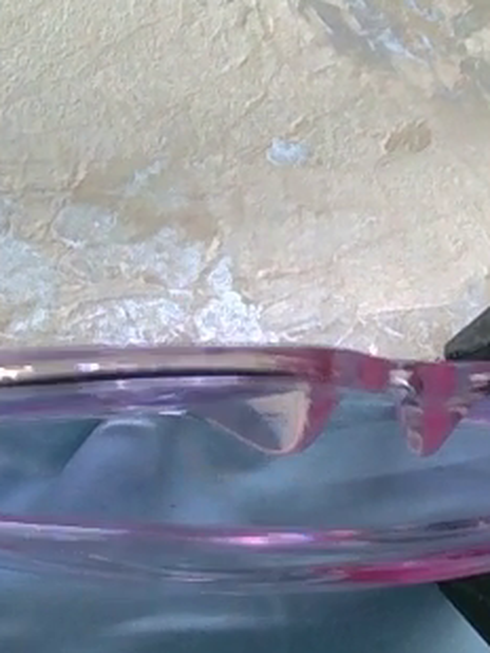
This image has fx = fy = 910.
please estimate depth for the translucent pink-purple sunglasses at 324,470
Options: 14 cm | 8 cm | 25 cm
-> 14 cm
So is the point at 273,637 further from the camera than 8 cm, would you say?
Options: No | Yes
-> Yes
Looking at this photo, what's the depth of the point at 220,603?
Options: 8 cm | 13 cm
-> 13 cm
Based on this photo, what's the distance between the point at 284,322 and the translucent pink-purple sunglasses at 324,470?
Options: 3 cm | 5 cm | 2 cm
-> 3 cm
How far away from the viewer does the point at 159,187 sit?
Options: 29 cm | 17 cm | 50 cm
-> 17 cm
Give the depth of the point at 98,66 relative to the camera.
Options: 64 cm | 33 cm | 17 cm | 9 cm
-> 17 cm
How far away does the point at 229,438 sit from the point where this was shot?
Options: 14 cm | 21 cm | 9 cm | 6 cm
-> 14 cm
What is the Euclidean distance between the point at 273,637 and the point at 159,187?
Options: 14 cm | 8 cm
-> 8 cm
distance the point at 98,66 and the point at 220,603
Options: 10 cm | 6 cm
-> 10 cm
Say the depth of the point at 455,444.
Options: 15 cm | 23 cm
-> 15 cm
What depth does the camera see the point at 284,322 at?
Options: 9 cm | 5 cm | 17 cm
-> 17 cm
